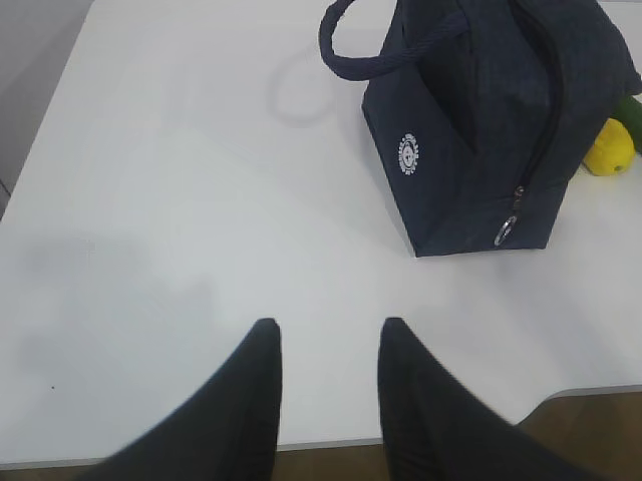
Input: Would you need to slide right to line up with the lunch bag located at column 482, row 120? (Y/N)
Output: Y
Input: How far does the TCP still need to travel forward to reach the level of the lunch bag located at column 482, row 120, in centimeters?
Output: 21.3 centimetres
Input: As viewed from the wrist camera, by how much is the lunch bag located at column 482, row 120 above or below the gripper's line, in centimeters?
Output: 2.5 centimetres up
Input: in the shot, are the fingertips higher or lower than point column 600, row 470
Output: higher
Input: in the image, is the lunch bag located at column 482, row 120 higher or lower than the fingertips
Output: higher
